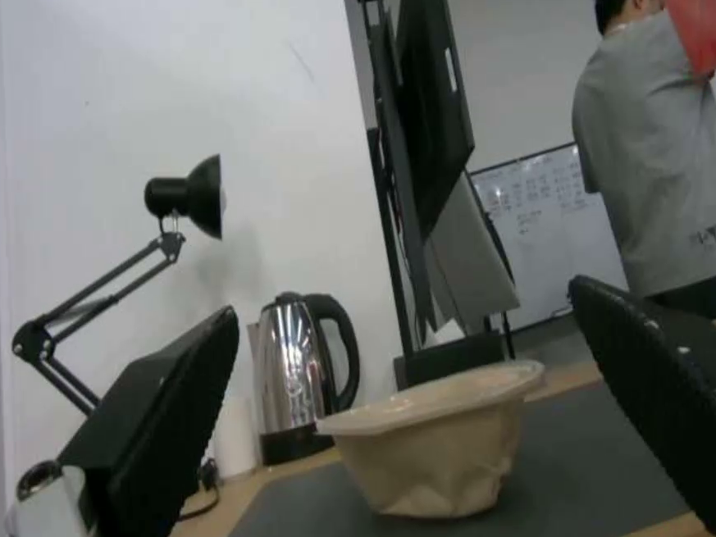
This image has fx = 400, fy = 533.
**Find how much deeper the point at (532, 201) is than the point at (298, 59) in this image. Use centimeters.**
Around 184.9 centimetres deeper.

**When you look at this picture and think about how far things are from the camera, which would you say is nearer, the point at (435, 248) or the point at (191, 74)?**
Going with the point at (191, 74).

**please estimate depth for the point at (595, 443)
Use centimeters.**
Looks like 36.8 centimetres.

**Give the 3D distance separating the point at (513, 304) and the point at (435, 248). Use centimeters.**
approx 42.4 centimetres

